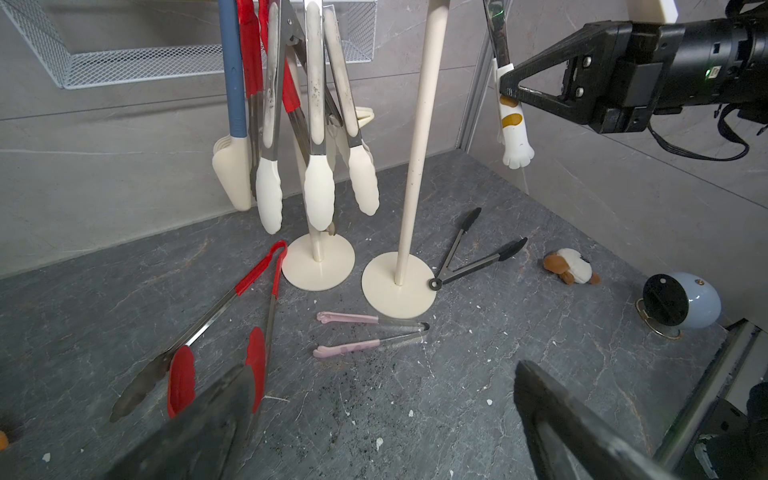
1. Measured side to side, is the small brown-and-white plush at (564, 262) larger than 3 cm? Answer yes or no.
yes
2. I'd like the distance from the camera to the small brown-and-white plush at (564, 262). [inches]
about 20.7 in
